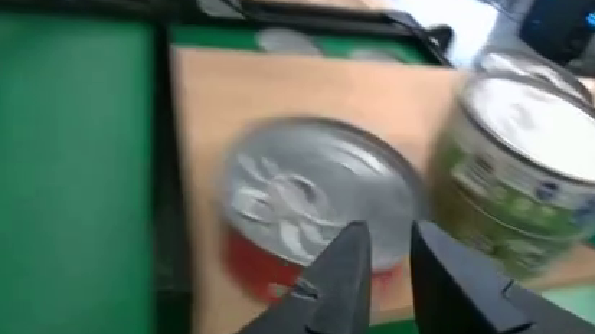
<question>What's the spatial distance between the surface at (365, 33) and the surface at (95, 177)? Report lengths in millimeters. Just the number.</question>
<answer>456</answer>
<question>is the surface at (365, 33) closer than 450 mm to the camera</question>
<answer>No</answer>
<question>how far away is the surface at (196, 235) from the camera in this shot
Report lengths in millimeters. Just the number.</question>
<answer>197</answer>
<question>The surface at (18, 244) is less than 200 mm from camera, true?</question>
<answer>No</answer>
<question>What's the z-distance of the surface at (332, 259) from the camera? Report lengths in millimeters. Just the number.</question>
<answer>83</answer>
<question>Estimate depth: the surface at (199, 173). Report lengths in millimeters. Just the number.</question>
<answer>221</answer>
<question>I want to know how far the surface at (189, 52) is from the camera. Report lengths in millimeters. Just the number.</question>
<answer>296</answer>
